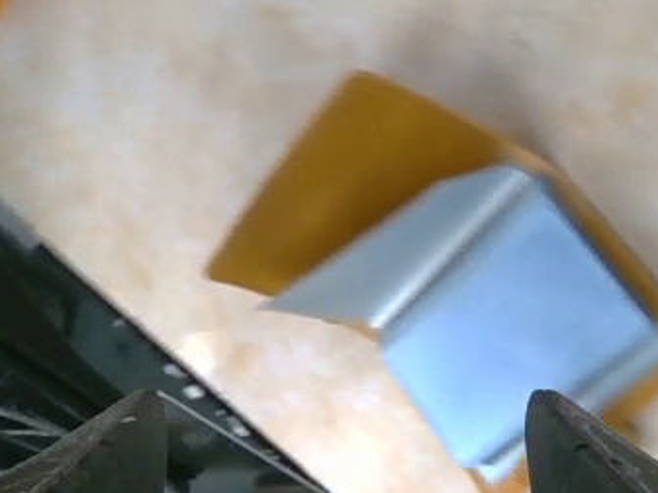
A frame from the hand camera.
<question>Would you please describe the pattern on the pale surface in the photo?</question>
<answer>Mottled beige and cream patches</answer>
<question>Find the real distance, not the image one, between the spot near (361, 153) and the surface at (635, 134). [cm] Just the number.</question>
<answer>8.7</answer>
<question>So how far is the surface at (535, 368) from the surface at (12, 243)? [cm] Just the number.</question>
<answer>35.4</answer>
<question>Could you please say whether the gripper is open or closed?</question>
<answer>The gripper is open, with a wide gap between its fingers.</answer>
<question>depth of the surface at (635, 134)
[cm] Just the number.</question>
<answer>26.4</answer>
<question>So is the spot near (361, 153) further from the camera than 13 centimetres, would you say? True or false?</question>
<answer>True</answer>
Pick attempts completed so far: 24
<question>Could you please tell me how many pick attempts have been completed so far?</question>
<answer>24 pick attempts</answer>
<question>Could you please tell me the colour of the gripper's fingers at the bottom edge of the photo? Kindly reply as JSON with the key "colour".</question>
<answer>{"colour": "black"}</answer>
